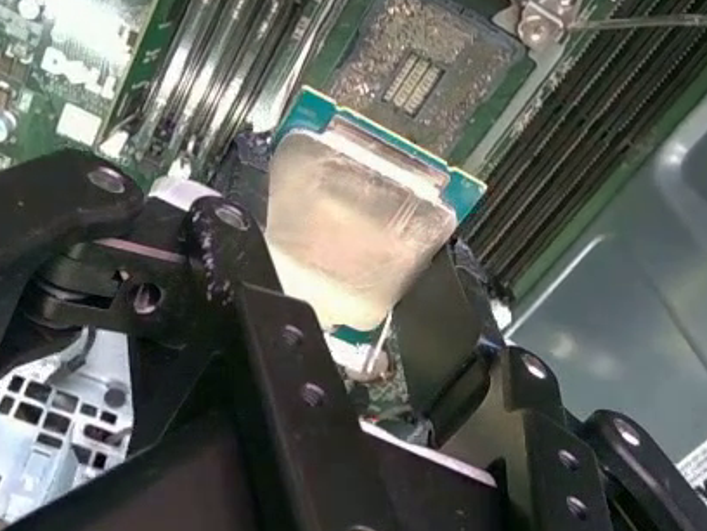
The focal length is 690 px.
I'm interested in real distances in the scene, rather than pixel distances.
[request] Next, the distance between pixel (564, 259) and pixel (706, 127).
[reply] Roughly 6.7 cm.
[request] Next, the distance between pixel (387, 242) and pixel (77, 219).
[reply] Roughly 7.3 cm.
[request] Next, the distance between pixel (631, 58) and pixel (116, 491).
[reply] Roughly 22.3 cm.
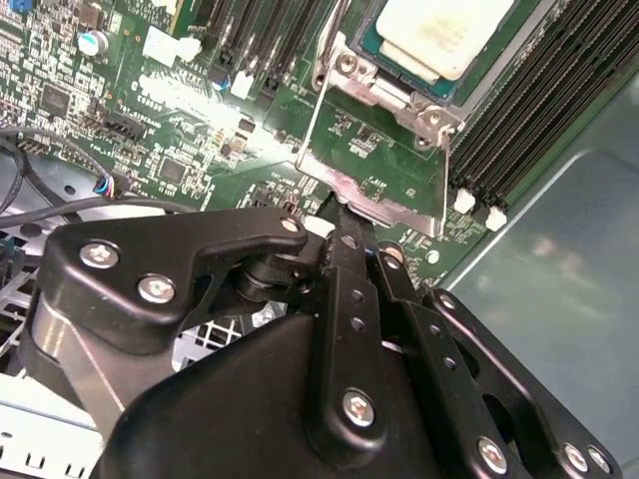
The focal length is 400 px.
[request] Next, the distance between pixel (398, 79) and pixel (263, 240).
[reply] Roughly 10.9 cm.
[request] Next, the distance between pixel (116, 323) and pixel (371, 321).
[reply] Roughly 5.0 cm.
[request] Next, the distance between pixel (557, 437) and pixel (403, 312).
[reply] Roughly 4.1 cm.
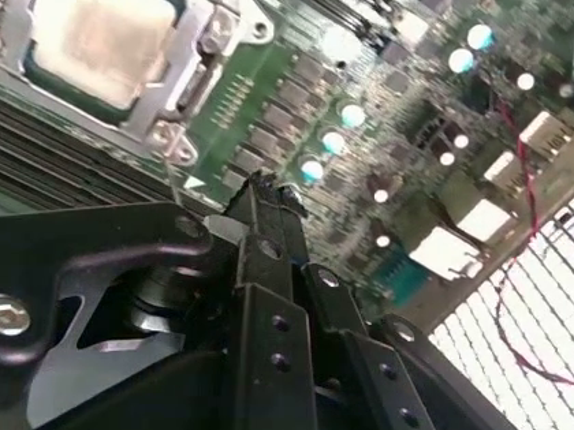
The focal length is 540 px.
[request] Next, the distance between pixel (8, 149) and pixel (447, 113).
[reply] Roughly 17.3 cm.
[request] Next, the distance between pixel (455, 129) and pixel (118, 180).
[reply] Roughly 13.4 cm.
[request] Next, the distance between pixel (315, 303) and pixel (291, 79).
[reply] Roughly 11.3 cm.
